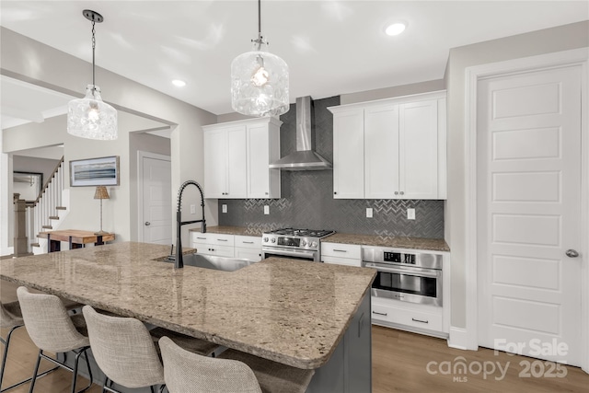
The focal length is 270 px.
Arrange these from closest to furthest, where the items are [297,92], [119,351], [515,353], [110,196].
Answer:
[119,351] → [515,353] → [297,92] → [110,196]

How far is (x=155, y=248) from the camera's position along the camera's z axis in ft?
8.28

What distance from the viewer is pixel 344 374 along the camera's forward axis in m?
1.34

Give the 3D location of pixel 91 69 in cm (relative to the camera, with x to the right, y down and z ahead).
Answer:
(-208, -130, 279)

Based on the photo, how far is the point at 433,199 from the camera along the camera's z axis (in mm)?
2928

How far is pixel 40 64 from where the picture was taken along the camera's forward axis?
7.86ft

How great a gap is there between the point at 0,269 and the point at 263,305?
1.96 metres

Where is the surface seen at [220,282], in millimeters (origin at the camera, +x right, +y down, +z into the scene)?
(-412, 476, 1514)

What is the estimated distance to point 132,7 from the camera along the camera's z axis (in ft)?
6.53

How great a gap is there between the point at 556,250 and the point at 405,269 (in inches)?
47.3

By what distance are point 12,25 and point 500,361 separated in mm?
4857

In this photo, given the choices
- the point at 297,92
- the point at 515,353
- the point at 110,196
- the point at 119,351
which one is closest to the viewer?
the point at 119,351

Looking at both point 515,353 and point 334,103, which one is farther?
point 334,103

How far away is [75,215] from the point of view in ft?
16.5

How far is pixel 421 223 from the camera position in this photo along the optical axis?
327 centimetres

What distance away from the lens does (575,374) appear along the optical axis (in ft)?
7.07

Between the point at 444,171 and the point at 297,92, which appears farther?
the point at 297,92

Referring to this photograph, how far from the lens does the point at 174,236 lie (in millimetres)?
3977

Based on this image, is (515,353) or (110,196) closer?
(515,353)

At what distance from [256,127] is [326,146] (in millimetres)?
1041

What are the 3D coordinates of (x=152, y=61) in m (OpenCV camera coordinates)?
(-1.43, -1.36, 2.75)

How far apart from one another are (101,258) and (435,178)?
10.4 ft

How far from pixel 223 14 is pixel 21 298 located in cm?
223
